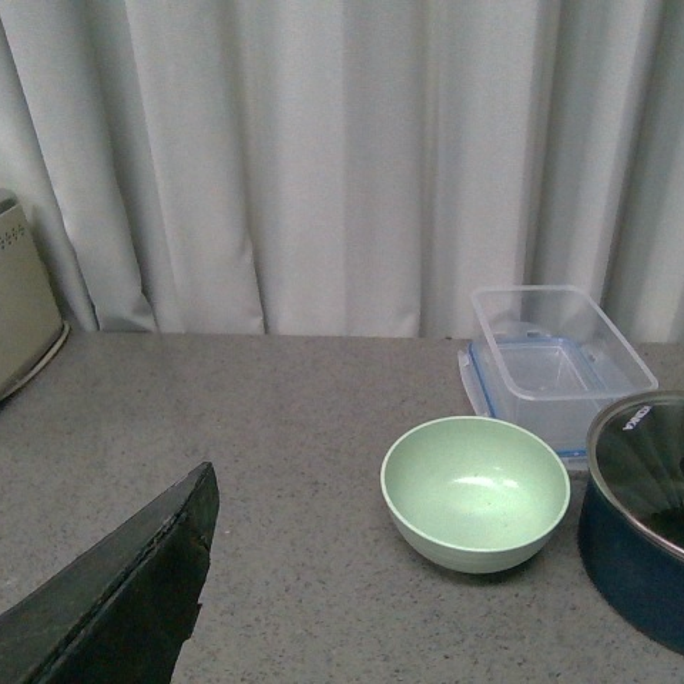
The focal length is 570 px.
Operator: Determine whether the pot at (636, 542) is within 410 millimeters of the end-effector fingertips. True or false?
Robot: True.
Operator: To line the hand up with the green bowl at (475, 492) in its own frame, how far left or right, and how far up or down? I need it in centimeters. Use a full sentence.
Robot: The sideways and vertical offset from the gripper's axis to the green bowl at (475, 492) is 5.7 centimeters right and 26.4 centimeters down.
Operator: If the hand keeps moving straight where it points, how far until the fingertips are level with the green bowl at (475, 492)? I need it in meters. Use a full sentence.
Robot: The along-axis distance from the fingertips to the green bowl at (475, 492) works out to 0.267 meters.
